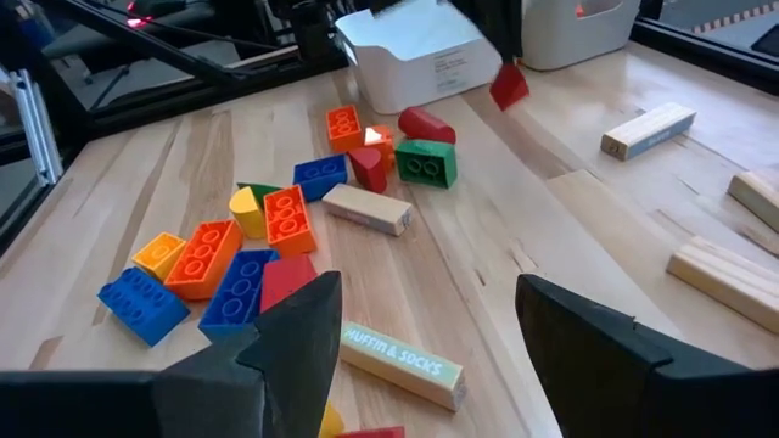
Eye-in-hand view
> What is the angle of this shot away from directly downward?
49°
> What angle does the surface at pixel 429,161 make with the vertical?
1°
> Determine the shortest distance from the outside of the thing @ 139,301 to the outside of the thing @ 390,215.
12.4cm
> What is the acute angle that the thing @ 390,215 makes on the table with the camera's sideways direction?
36°
